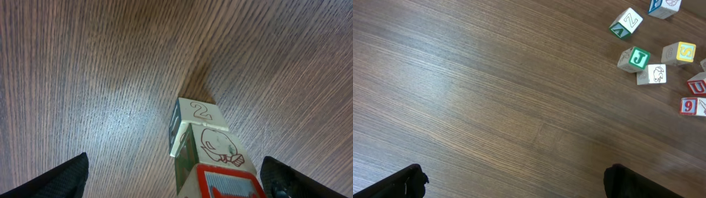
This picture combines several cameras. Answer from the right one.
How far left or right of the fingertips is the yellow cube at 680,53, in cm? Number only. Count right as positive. +26.7
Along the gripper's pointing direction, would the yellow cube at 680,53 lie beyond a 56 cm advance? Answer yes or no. No
